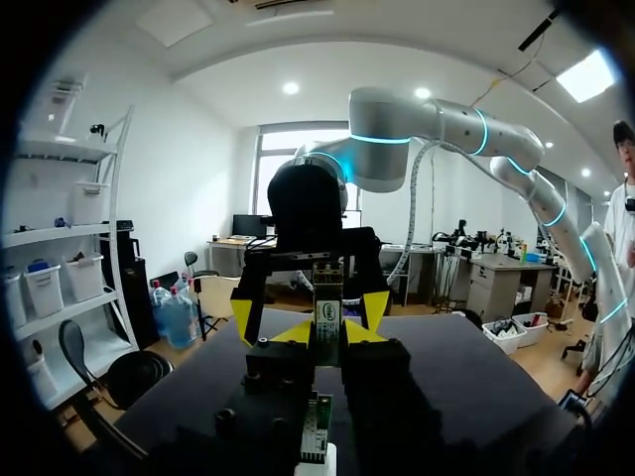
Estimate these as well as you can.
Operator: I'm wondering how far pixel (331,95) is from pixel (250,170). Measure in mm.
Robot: ~1768 millimetres.
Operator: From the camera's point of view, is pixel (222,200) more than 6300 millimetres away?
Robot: No.
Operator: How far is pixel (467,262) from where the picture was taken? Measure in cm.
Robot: ~178.9 centimetres.
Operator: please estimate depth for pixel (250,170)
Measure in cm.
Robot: ~310.7 centimetres.
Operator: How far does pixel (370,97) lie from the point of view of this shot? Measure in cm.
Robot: ~23.5 centimetres.
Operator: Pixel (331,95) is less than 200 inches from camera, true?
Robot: Yes.
